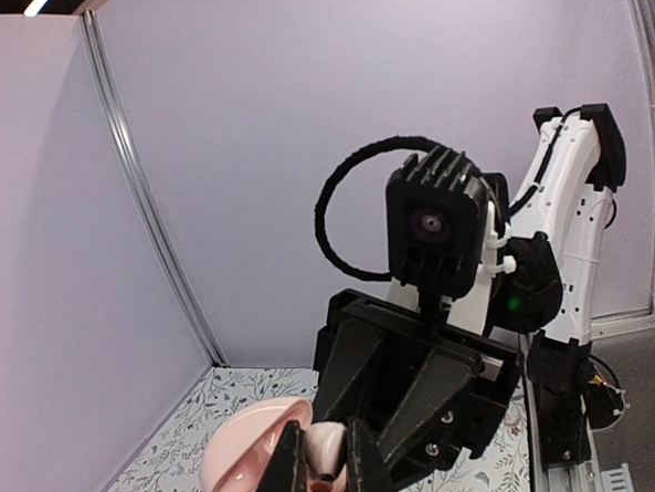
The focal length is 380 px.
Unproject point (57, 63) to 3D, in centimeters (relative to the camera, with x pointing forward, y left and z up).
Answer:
(60.5, 58.2, 39.4)

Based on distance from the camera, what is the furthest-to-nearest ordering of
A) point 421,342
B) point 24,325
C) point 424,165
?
point 24,325 → point 421,342 → point 424,165

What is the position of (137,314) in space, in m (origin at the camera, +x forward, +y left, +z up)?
(0.747, 0.416, -0.151)

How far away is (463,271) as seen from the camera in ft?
0.431

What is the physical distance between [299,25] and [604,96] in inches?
20.27

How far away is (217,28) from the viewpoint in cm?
60.8

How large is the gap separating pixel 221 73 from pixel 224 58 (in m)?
0.031

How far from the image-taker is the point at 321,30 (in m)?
0.558

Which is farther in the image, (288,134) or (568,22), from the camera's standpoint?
(288,134)

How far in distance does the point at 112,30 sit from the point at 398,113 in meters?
0.681

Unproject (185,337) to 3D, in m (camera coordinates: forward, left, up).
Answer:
(0.861, 0.348, -0.225)

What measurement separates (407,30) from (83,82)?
2.271 feet

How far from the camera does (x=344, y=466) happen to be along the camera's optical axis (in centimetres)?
8.6

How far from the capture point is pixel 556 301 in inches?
10.12

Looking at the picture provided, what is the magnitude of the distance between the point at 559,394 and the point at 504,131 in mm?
394

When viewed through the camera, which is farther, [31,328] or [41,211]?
[41,211]

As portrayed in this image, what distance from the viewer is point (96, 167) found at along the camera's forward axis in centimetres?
70.0

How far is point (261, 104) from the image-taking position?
25.34 inches

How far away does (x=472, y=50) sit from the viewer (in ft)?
1.636

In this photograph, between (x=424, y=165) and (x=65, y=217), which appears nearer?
(x=424, y=165)

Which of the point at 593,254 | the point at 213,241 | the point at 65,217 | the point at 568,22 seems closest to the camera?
the point at 593,254

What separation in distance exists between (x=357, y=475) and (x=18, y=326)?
69.3 centimetres

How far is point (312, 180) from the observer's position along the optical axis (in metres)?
0.671
